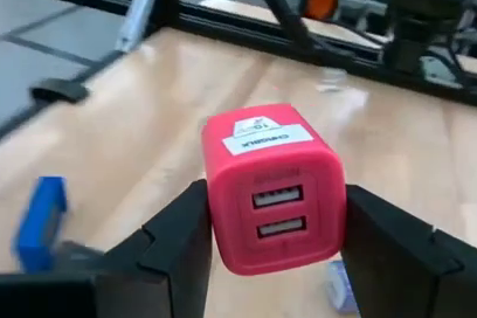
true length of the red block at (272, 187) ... 0.05 m
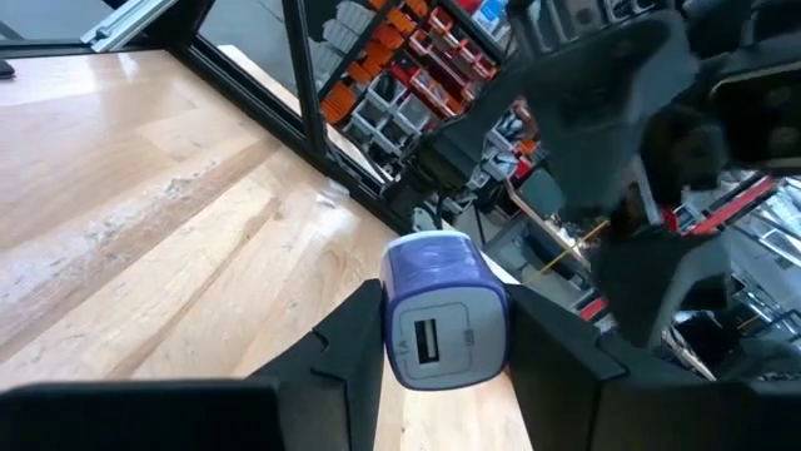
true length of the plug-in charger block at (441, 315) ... 0.04 m
